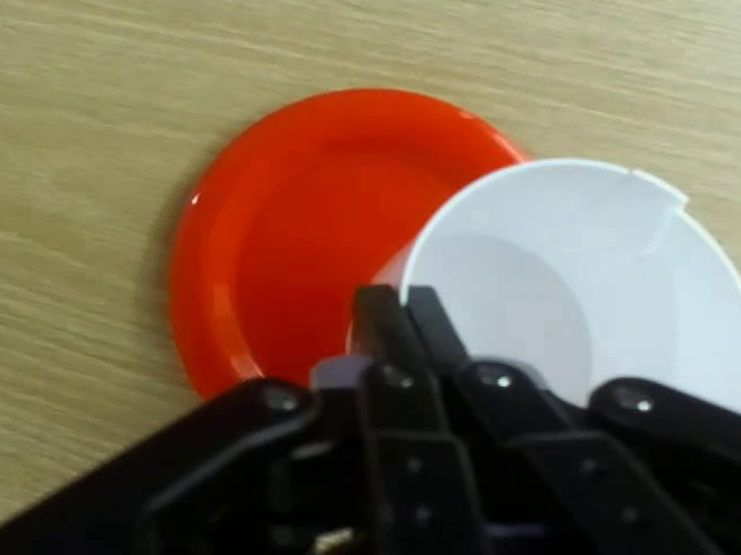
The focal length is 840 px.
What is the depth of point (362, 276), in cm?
28.8
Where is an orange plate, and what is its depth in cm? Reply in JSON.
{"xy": [320, 193], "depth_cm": 29.0}
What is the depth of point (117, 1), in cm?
30.4
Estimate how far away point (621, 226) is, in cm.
19.1
